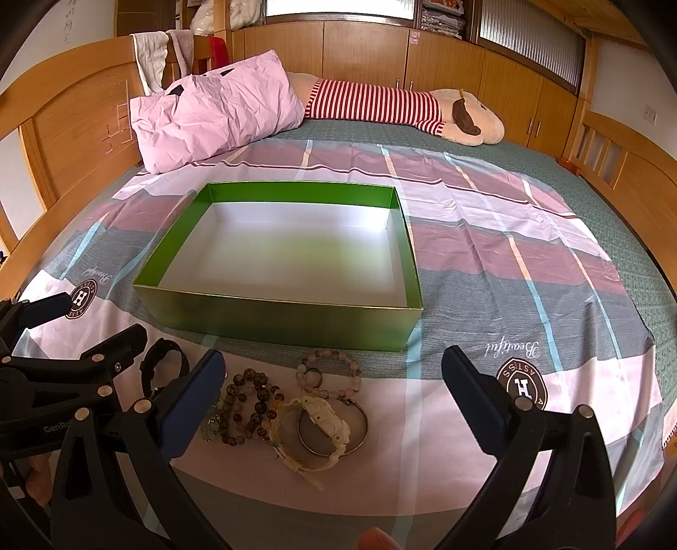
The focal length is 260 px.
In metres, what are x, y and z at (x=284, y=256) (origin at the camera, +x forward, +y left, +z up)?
(0.339, 0.066, 0.026)

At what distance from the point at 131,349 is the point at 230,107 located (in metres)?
0.720

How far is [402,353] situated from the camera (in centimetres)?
24.9

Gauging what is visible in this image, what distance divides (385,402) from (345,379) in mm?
43

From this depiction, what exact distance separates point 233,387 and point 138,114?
0.763 m

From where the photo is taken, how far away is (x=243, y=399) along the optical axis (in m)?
0.209

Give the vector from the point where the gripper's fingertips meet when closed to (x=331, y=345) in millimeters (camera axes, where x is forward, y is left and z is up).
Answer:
(116, 4, -30)

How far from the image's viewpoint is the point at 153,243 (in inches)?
13.73

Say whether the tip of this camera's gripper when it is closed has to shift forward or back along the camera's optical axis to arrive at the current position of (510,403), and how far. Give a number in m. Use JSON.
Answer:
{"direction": "back", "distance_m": 0.065}

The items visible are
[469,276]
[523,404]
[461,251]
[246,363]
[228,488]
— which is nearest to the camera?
[523,404]

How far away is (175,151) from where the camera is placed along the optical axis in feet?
1.739

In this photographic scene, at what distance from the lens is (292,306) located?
0.202 metres

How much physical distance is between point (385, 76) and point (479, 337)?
119.9 cm

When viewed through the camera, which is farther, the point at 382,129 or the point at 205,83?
the point at 382,129

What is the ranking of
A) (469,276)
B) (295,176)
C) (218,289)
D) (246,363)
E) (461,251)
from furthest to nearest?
(295,176) → (461,251) → (469,276) → (218,289) → (246,363)

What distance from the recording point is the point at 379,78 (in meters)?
0.941

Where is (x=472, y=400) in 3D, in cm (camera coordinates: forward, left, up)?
(7.6, -4.9, -4.5)

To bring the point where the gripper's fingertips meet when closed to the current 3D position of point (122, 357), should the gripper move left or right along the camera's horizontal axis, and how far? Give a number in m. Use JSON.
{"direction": "left", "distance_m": 0.112}

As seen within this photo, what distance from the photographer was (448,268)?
333 mm

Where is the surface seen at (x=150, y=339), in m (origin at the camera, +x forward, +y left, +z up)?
(0.239, 0.211, -0.073)

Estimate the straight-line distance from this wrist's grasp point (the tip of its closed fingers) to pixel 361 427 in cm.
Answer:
11.9

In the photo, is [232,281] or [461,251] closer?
[232,281]

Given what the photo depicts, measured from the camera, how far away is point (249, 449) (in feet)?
0.585

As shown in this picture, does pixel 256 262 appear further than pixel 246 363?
Yes

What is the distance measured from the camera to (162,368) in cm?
22.0

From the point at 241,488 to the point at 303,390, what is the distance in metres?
0.110

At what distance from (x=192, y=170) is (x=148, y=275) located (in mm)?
448
